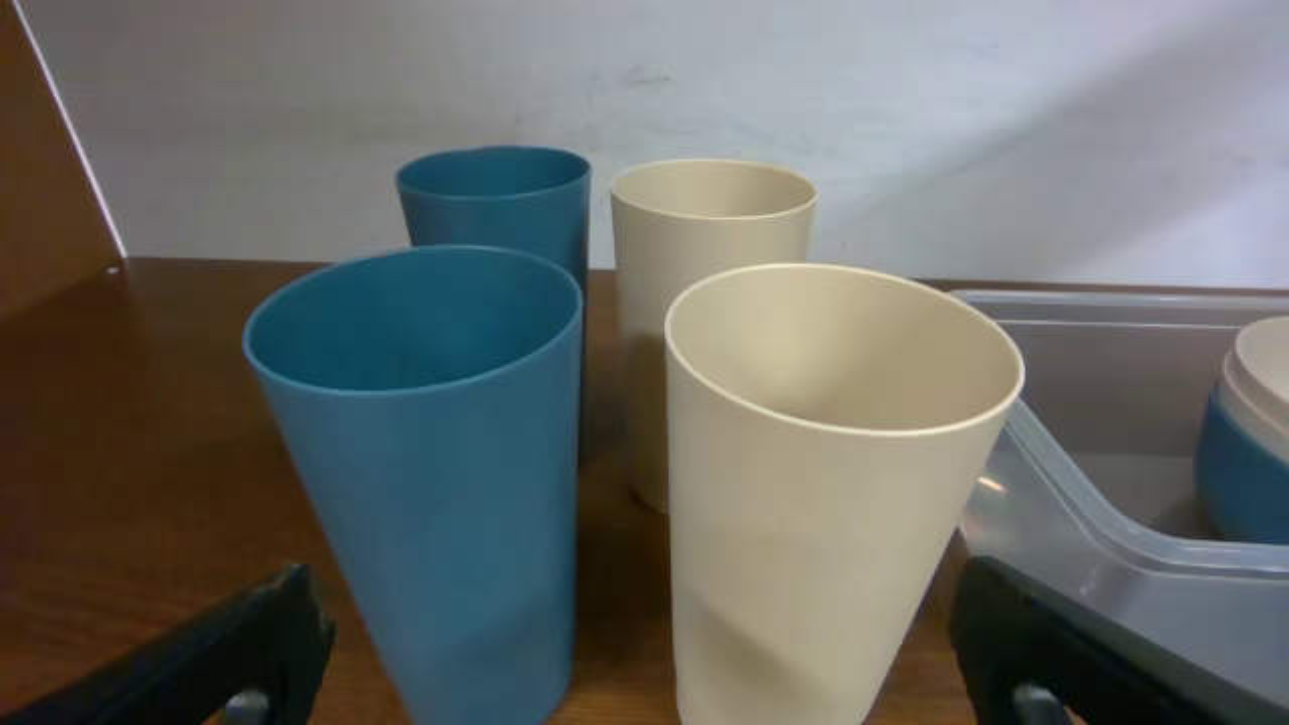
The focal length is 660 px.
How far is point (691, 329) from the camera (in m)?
0.191
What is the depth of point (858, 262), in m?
0.628
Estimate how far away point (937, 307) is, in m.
0.188
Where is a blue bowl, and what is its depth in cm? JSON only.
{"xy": [1241, 474], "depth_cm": 30.1}
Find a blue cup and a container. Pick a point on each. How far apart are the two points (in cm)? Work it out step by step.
Blue cup: at (413, 349), depth ≈ 23.0 cm
Container: at (1084, 514), depth ≈ 22.0 cm
Gap across the image ≈ 23.7 cm
Depth gap = 23.0 - 22.0 = 1.0 cm
Straight-line distance = sqrt(gap across the image^2 + depth gap^2) = sqrt(23.7^2 + 1.0^2) = 23.7 cm
